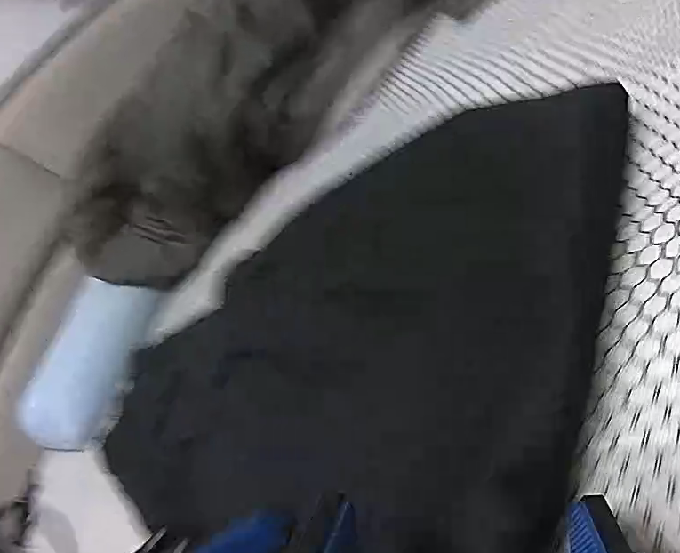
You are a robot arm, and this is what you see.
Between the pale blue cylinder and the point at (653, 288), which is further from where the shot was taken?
pale blue cylinder

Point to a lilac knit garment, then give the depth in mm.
not found

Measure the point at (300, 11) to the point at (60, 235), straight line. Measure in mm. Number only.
1055

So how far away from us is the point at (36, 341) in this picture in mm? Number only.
1286

